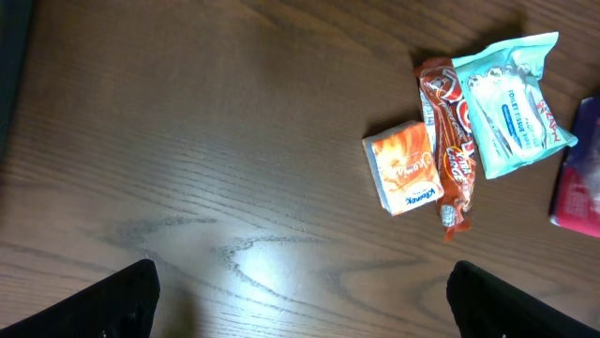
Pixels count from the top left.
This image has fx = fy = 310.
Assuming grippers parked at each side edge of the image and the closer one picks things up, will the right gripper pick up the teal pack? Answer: Yes.
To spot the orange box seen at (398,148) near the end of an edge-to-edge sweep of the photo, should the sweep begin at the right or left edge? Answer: Left.
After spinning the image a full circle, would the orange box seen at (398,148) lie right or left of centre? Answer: Right.
